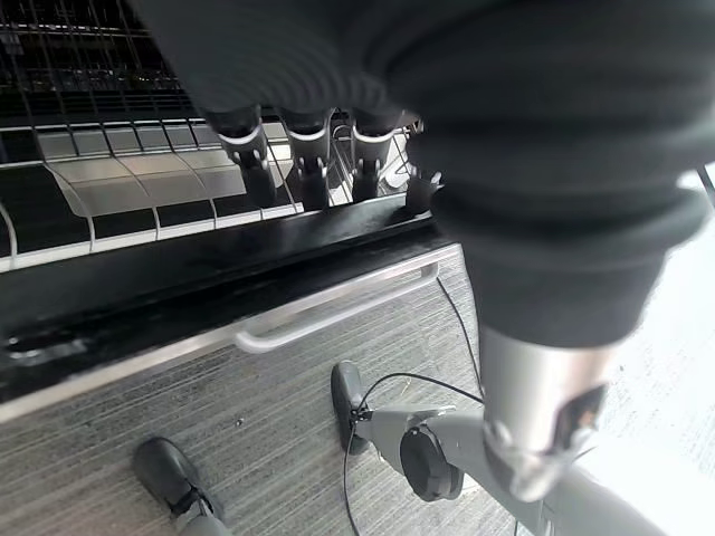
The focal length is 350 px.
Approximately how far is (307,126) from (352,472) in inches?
29.17

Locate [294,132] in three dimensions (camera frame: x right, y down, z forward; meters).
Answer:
(-0.025, -0.055, 0.124)

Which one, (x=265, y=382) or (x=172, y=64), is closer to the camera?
(x=172, y=64)

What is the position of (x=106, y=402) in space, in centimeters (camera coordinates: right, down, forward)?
(-42.0, 19.0, 56.5)

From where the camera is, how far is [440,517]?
0.78m

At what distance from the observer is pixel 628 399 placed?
1.21 metres

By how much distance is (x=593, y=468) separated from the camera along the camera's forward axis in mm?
280

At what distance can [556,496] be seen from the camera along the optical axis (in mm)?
298

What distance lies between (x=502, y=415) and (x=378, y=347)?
734 millimetres

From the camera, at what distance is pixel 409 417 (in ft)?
1.72

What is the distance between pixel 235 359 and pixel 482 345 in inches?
26.00

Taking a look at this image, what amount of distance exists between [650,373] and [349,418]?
1.26 meters

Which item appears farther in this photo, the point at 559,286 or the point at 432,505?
the point at 432,505

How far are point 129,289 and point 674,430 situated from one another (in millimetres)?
1788

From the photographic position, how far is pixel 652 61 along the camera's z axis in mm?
44

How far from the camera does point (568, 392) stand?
0.08 metres

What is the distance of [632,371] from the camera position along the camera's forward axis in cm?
127.2

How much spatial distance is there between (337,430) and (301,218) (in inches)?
26.52

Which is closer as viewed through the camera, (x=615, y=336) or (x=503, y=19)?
(x=503, y=19)

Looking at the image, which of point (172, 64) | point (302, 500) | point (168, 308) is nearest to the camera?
point (172, 64)

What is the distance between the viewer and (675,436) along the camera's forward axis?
1282 millimetres

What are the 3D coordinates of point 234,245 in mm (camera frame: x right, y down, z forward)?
(-42, -13, 111)

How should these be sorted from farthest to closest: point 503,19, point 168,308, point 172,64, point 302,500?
point 302,500, point 168,308, point 172,64, point 503,19
